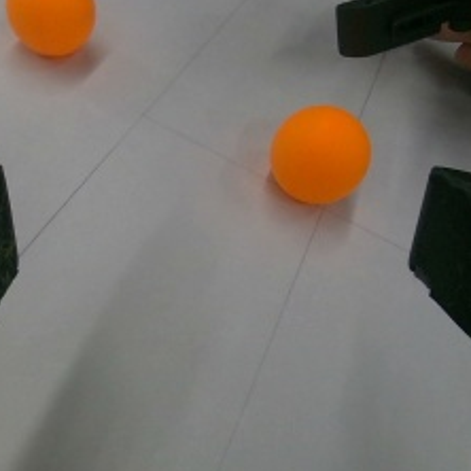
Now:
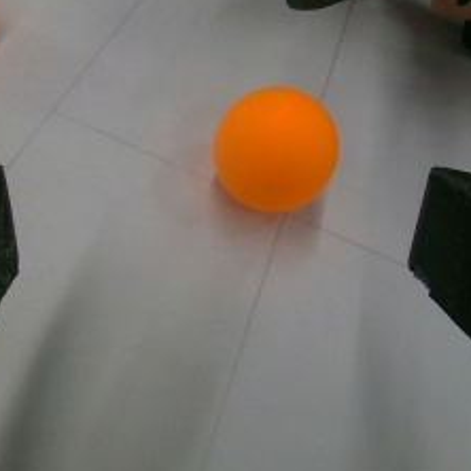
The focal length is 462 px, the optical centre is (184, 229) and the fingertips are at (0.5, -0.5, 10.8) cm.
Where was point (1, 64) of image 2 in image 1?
[103, 78]
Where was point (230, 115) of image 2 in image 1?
[285, 126]
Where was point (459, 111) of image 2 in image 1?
out of view
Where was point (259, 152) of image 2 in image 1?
[308, 153]
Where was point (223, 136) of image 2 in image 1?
[278, 142]
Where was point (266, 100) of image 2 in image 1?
[316, 114]
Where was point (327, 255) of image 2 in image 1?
[357, 244]
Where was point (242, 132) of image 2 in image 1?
[294, 139]
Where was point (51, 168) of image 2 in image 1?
[139, 161]
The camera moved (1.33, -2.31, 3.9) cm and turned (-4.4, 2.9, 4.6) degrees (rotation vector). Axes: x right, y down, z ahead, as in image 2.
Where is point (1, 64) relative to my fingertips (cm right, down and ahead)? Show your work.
In image 1: (103, 78)
Lens distortion: small
With the camera's turn undone = (103, 78) rotated by (4.4, -2.9, -4.6) degrees = (62, 44)
Disparity in x = 62 − 1 = 61 px
Pixels from centre = 62 − 184 = -122 px
Depth = (focal length × move right − pixels from centre × move ahead) ÷ disparity = (462 × 1.33 − (-122) × 3.9) ÷ 61 = (614.46 − (-475.8)) ÷ 61 = 1090.26 ÷ 61 = 17.9 cm
Right of the camera = (x − centre x) × depth ÷ focal length = (1 − 184) × 17.9 ÷ 462 = -7.1 cm
Down from the camera = (y − centre y) × depth ÷ focal length = (64 − 229) × 17.9 ÷ 462 = -6.4 cm
From the fingertips = (right, down, depth) − fingertips = (-7.1, -6.4, 17.9) − (0.5, -0.5, 10.8) = (-7.6, -5.9, 7.1) cm
Between the fingers? no
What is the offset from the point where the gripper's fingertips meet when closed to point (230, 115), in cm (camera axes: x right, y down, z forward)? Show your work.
In image 1: (285, 126)
Lens distortion: small
With the camera's turn undone = (285, 126) rotated by (4.4, -2.9, -4.6) degrees = (253, 82)
Disparity in y = 82 − 115 = -33 px
Pixels from centre = 82 − 229 = -147 px
Depth = (focal length × move down − pixels from centre × move ahead) ÷ disparity = (462 × (-2.31) − (-147) × 3.9) ÷ (-33) = (-1067.22 − (-573.3)) ÷ (-33) = -493.92 ÷ (-33) = 15.0 cm
Right of the camera = (x − centre x) × depth ÷ focal length = (230 − 184) × 15.0 ÷ 462 = 1.5 cm
Down from the camera = (y − centre y) × depth ÷ focal length = (115 − 229) × 15.0 ÷ 462 = -3.7 cm
From the fingertips = (right, down, depth) − fingertips = (1.5, -3.7, 15.0) − (0.5, -0.5, 10.8) = (1.0, -3.2, 4.2) cm
Between the fingers? no
